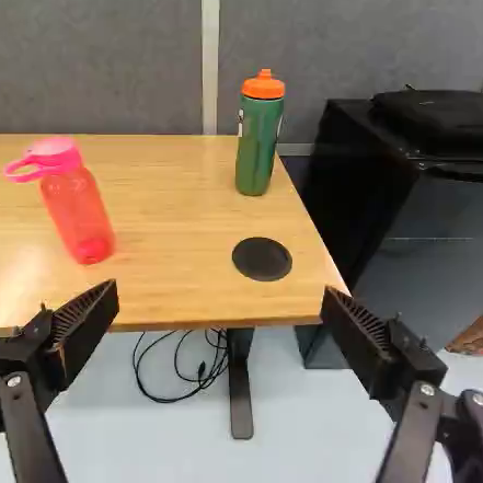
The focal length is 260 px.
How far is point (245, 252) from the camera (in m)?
0.411
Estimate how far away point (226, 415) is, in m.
0.816
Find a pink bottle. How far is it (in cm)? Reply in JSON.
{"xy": [78, 211], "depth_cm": 33.4}
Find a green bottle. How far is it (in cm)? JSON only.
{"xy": [257, 145], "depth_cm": 47.2}
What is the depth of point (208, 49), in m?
0.681
